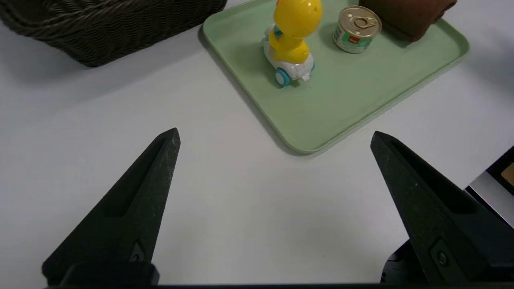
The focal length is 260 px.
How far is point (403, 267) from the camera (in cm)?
28.5
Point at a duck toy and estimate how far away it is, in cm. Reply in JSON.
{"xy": [298, 13], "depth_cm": 28.1}
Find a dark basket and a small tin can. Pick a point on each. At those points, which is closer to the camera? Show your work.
Dark basket: pixel (98, 29), depth ≈ 29.7 cm
Small tin can: pixel (359, 24), depth ≈ 38.9 cm
Compare the depths: 29.7 < 38.9
Answer: dark basket
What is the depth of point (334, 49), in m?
0.407
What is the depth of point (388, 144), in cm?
10.9
